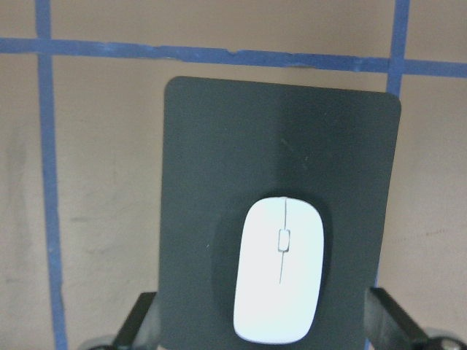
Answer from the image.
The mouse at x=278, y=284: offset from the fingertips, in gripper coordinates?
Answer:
right: 17 mm, down: 22 mm and forward: 68 mm
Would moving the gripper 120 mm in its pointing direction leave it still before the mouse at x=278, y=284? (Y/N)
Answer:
N
